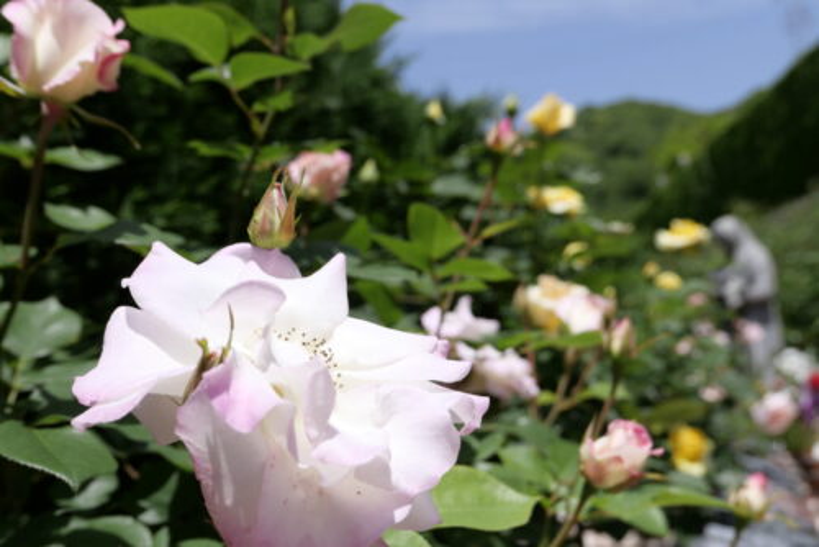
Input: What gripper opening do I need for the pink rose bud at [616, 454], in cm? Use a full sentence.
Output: Measured across, the pink rose bud at [616, 454] comes to 4.0 cm.
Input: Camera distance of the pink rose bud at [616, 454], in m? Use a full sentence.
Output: The pink rose bud at [616, 454] is at a depth of 0.627 m.
